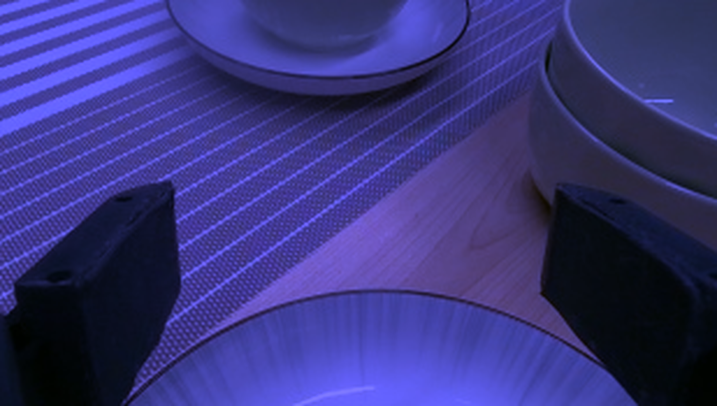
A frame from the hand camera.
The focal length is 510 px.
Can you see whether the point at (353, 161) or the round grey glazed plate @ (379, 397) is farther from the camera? the point at (353, 161)
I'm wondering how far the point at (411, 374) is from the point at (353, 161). 157 mm
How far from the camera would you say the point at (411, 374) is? 184 mm
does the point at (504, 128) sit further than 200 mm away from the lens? yes
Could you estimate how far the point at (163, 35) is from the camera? 368 mm
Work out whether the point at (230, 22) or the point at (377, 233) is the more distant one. the point at (230, 22)
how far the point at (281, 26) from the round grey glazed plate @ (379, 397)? 243 mm
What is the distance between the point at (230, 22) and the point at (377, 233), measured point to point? 192 mm
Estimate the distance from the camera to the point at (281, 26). 327 mm
